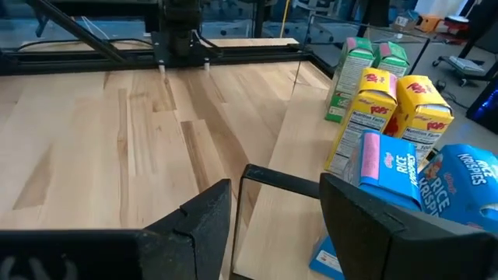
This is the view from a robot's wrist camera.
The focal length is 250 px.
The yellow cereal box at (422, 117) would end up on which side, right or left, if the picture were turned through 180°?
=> Left
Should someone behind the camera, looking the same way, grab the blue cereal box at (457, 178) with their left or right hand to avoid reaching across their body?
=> Right
